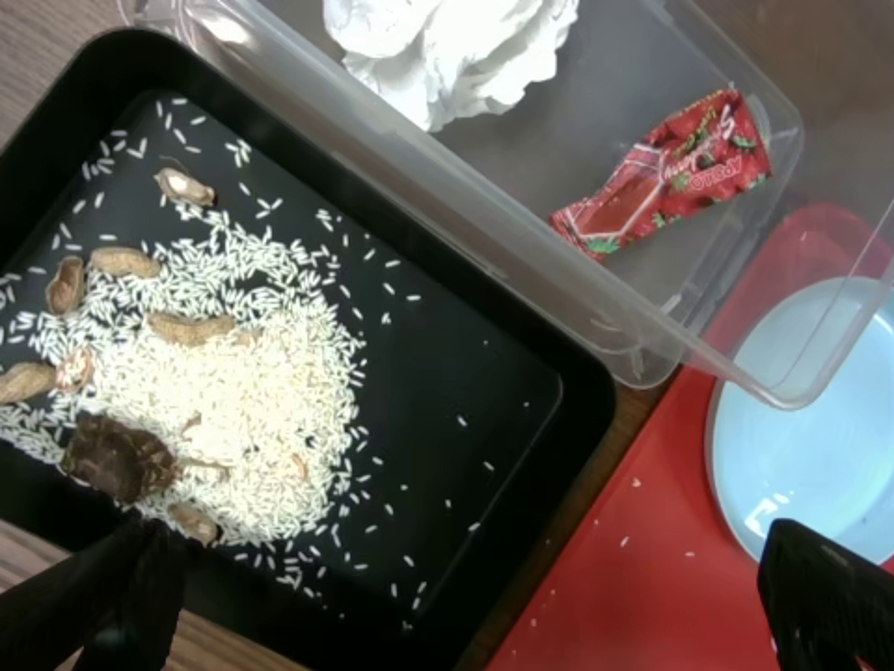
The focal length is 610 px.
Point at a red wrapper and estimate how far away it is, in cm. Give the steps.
Pixel: (697, 164)
Edges: (639, 146), (675, 219)
Apparent size = √((675 − 639)² + (219 − 146)²) = 81 px
Physical size ≈ 4.2 cm
Depth = focal length × physical size / apparent size = 610 × 4.2 / 81 = 31.6 cm
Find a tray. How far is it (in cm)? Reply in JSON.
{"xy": [474, 362], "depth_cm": 31.2}
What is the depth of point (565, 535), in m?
0.34
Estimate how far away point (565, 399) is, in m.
0.32
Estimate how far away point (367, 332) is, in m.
0.29
